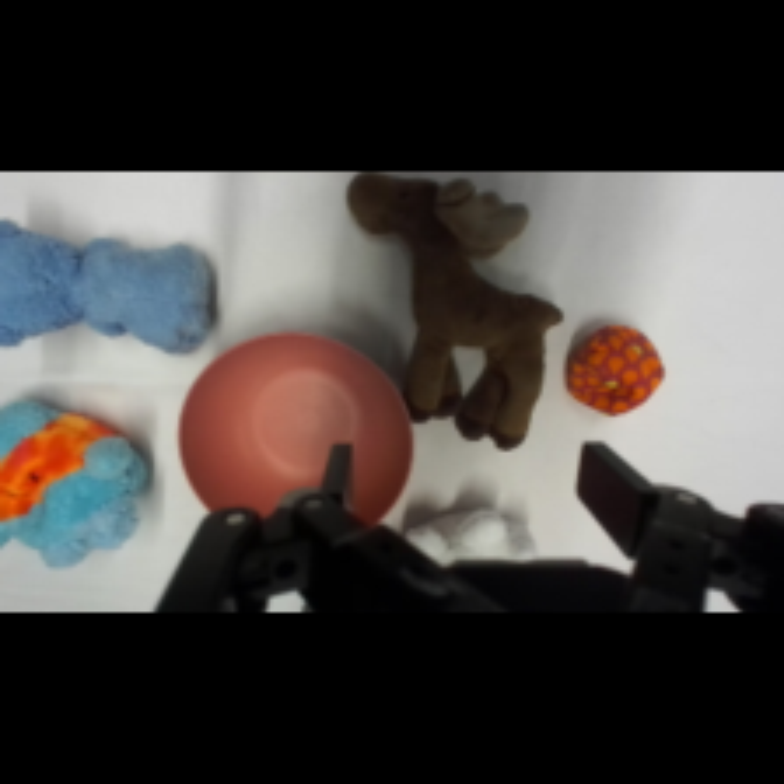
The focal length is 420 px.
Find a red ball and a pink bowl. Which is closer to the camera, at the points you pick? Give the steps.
Red ball: at (614, 369), depth ≈ 31.5 cm
Pink bowl: at (299, 428), depth ≈ 37.3 cm
Depths: 31.5 < 37.3
Closer: red ball
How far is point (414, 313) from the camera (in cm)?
31.6
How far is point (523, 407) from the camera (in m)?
0.33
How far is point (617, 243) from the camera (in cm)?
33.6
